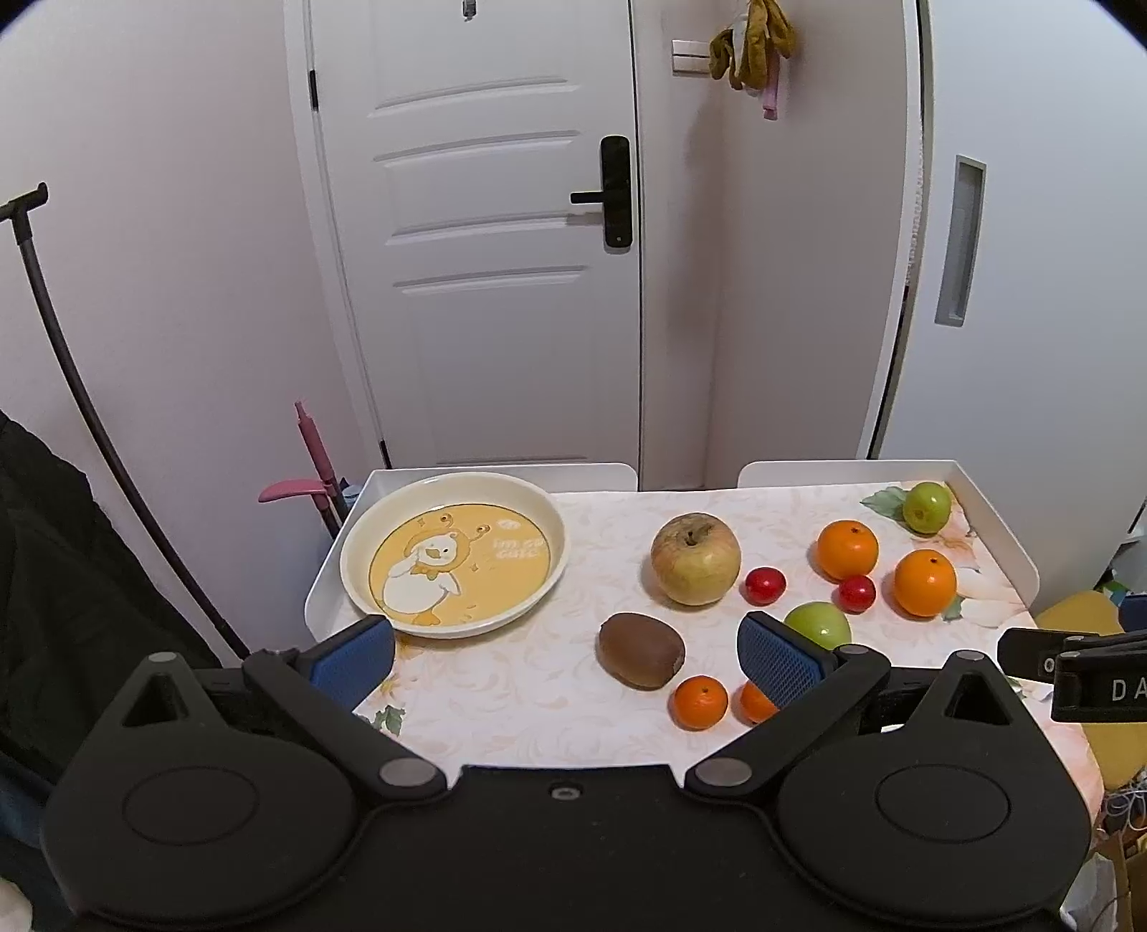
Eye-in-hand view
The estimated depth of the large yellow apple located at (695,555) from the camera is 39.3 cm.
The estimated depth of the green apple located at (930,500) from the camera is 44.4 cm.
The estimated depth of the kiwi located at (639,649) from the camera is 35.8 cm.
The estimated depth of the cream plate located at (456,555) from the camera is 47.8 cm.
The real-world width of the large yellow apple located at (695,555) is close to 6.8 cm.
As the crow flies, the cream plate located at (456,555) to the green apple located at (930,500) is 46.6 cm.
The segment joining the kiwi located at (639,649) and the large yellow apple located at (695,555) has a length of 8.4 cm.
